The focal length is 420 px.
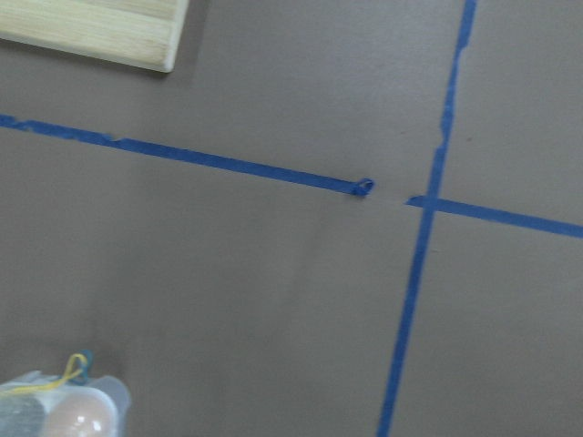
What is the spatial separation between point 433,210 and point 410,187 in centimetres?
2.7

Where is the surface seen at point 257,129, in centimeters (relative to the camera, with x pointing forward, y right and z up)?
(34.8, -2.9, 7.2)

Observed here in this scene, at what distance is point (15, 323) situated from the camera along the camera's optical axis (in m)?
0.340

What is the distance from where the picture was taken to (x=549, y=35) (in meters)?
0.354

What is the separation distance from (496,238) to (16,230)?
1.292 feet

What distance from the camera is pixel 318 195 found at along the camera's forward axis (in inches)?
13.67

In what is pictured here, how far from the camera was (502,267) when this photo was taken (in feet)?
1.140

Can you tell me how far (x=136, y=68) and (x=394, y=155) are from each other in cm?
22.5

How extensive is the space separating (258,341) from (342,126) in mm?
191

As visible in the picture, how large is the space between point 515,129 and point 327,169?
0.161m

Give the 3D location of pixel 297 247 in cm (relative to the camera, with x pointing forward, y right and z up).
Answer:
(34.6, 0.4, -2.5)

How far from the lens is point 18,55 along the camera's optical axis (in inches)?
13.63

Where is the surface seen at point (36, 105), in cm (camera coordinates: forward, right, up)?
(34.6, -21.0, 9.2)

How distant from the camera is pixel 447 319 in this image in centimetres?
34.6

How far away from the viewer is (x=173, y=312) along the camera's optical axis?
0.343 m

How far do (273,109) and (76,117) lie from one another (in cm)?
16.2

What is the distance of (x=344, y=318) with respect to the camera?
0.345 m

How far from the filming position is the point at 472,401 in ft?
1.131
